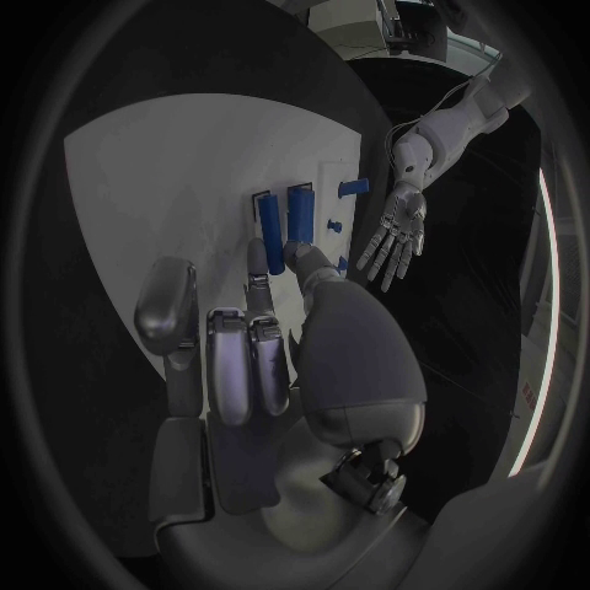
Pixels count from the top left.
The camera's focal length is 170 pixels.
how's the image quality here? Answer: It's dim and low in contrast, with strong fisheye distortion and dark vignetted corners.
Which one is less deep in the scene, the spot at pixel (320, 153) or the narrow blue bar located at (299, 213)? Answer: the narrow blue bar located at (299, 213)
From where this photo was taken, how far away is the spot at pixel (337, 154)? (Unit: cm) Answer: 21.3 centimetres
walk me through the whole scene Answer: A dark metallic robot hand reaches over a pale board holding several blue pieces, with its thumb and a finger close to two upright blue blocks. Another robot arm with an open, light-coloured hand hangs to the right over a black surface. Some equipment and a bright curved strip of light show around the edges of the fisheye view.
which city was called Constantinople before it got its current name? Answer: Istanbul
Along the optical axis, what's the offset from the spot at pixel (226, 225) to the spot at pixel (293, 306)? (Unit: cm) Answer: 11.4 centimetres
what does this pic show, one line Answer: A wrist-camera view of a robot hand reaching toward blue blocks on a pale board, with a second robot hand off to the right.
